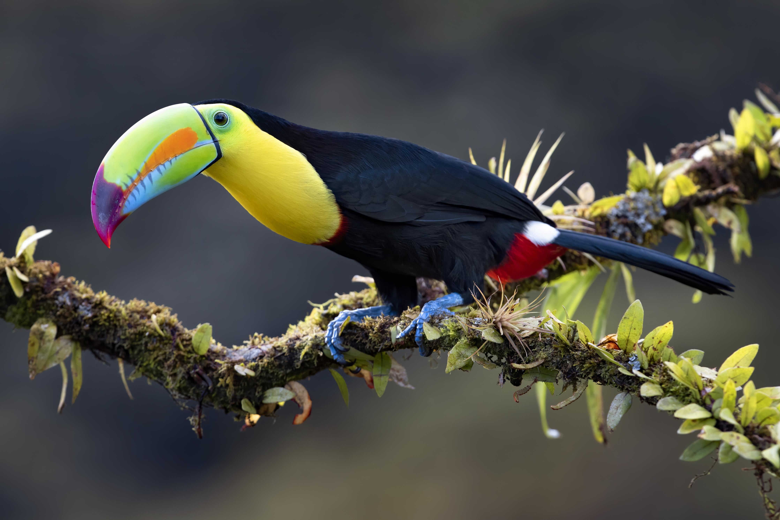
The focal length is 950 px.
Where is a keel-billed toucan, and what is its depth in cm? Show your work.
Pixel: (358, 202)
Endpoints: (115, 146), (732, 286)
Size in the image = sqrt((732 - 115)^2 + (286 - 146)^2) = 633 px
Actual size: about 47.0 cm
Distance from the camera = focal length * actual size / size in the image = 950 * 47.0 / 633 = 70.5 cm
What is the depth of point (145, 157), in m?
0.641
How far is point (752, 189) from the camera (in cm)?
92.7
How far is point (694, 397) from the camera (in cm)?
57.9
